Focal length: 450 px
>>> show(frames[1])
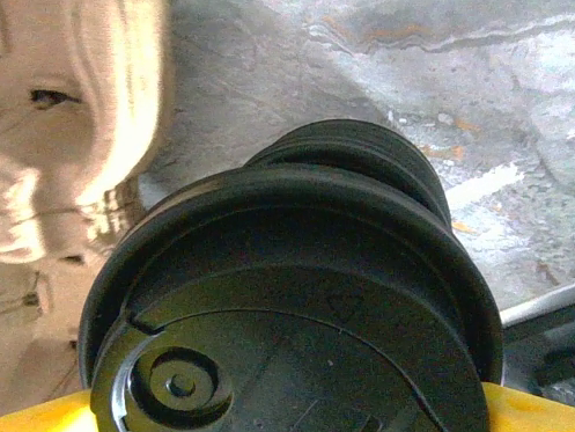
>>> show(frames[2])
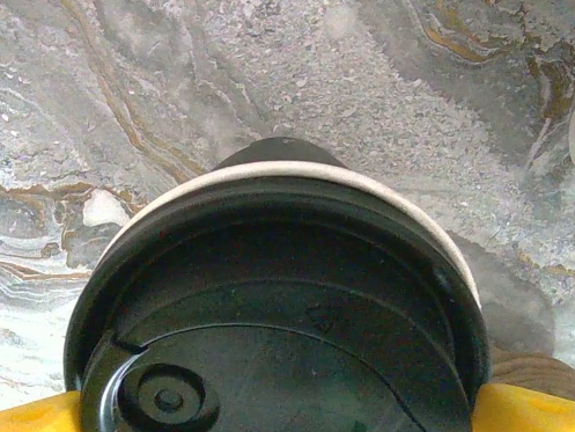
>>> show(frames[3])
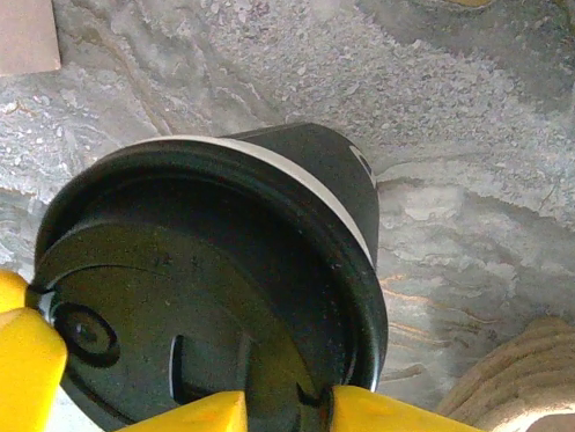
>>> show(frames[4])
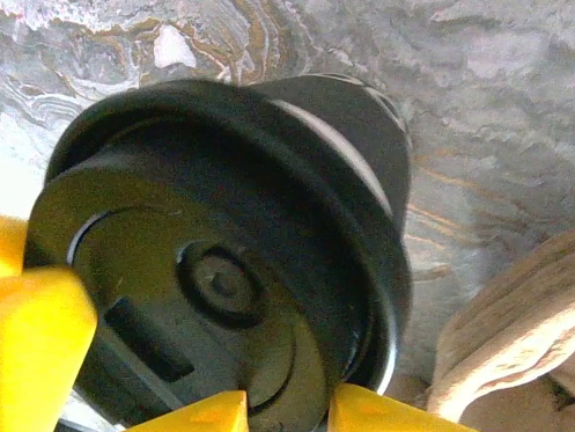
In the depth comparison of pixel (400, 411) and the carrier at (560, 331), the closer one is pixel (400, 411).
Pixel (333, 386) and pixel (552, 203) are five inches apart.
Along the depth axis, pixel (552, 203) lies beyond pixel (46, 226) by three inches.
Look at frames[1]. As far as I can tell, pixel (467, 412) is three inches from the camera.
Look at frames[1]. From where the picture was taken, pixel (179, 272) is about three inches away.
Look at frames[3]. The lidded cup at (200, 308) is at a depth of four inches.
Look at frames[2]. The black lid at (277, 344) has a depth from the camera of three inches.
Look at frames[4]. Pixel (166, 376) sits four inches from the camera.
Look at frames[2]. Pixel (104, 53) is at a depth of seven inches.
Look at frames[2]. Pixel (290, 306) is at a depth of three inches.
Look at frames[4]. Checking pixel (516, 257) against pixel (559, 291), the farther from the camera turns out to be pixel (516, 257).
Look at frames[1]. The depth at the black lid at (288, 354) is three inches.
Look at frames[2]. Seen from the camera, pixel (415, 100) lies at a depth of seven inches.
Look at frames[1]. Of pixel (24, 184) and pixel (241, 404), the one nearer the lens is pixel (241, 404).
